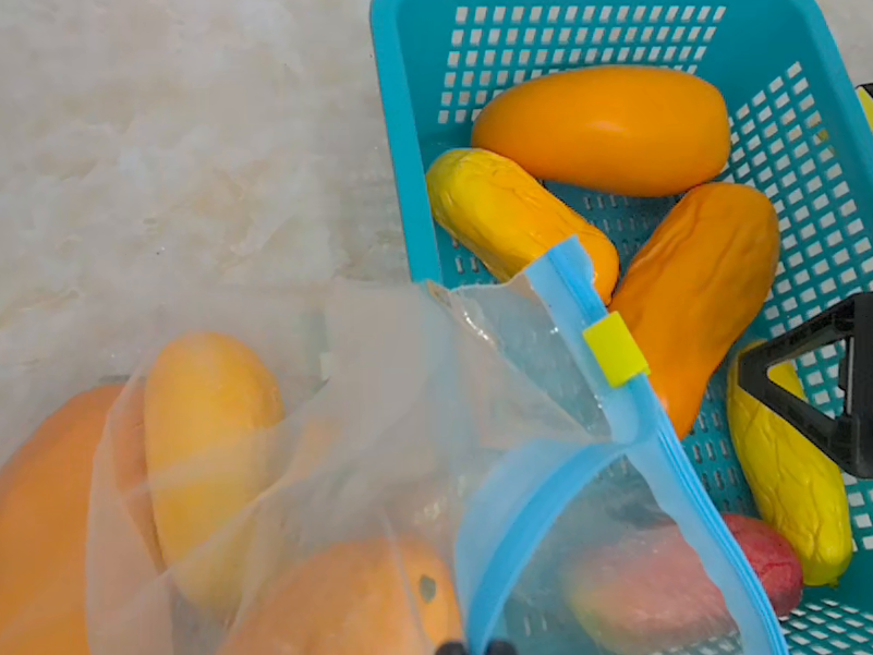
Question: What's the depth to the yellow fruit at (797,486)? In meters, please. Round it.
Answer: 0.37 meters

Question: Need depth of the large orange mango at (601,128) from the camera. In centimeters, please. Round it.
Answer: 39 centimeters

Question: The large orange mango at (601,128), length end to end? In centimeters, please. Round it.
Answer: 14 centimeters

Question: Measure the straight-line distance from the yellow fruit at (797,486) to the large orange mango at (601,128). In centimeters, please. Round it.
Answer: 20 centimeters

